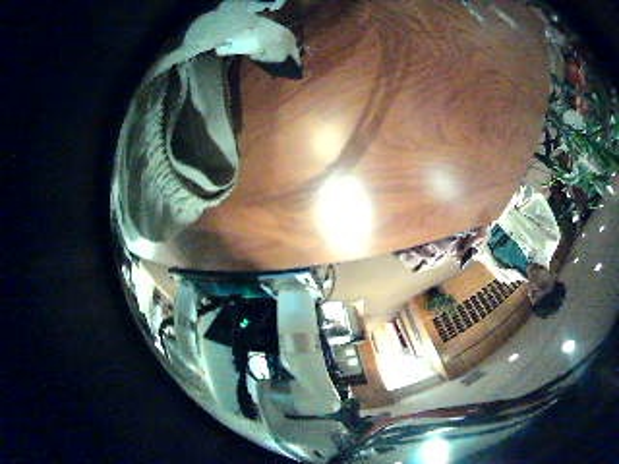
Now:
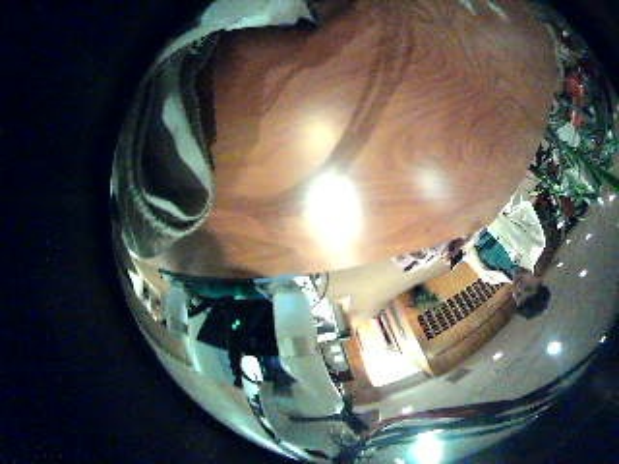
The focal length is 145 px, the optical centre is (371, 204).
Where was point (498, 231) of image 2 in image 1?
[510, 226]
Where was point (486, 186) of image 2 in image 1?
[485, 172]
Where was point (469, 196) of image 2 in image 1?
[466, 183]
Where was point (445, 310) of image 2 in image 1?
[462, 312]
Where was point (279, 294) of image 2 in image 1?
[283, 292]
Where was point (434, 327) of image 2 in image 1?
[450, 329]
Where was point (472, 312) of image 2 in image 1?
[489, 313]
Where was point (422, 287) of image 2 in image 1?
[438, 288]
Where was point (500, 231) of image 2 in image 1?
[512, 226]
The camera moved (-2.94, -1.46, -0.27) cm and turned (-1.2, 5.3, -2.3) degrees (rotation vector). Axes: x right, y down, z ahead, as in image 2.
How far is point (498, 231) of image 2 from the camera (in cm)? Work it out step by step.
Match in image 1: (510, 226)
Lens distortion: too large to triangulate
Depth by eye ≈ 55.1 cm
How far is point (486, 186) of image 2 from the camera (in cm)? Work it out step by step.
Match in image 1: (485, 172)
Lens distortion: too large to triangulate
Depth by eye ≈ 18.6 cm
